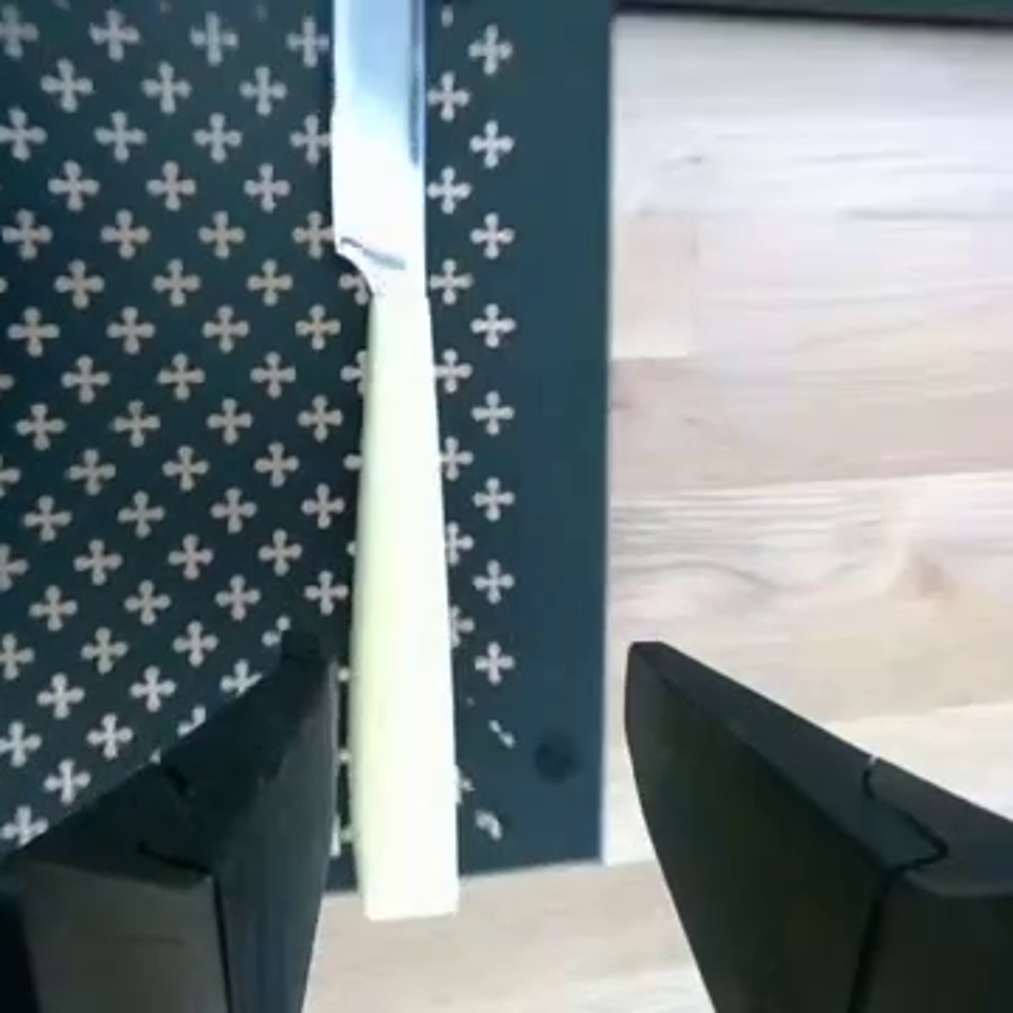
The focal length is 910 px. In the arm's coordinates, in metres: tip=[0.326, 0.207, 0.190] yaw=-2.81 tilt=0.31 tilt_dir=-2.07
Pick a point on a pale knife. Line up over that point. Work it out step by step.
Pale knife: at (392, 507)
Where the gripper would land: (384, 585)
Gap right in the picture ≈ 0.002 m
Gap up in the picture ≈ 0.014 m
Picture right, in the arm's axes = (cos(yaw), sin(yaw)) = (cos(-2.81), sin(-2.81)) = (-0.946, -0.326)
Picture up, in the arm's axes = (-sin(yaw), cos(yaw)) = (0.326, -0.946)
Move = gap right * picture right + gap up * picture up = 0.002 * (-0.946, -0.326) + 0.014 * (0.326, -0.946) = (0.003, -0.014) m
Goal = tip + move = (0.326, 0.207) + (0.003, -0.014) = (0.329, 0.193) m
Length of the move = sqrt(0.003^2 + (-0.014)^2) = 0.014 m
Lined up before the move (within 0.02 m)? 0.014 < 0.02, so yes
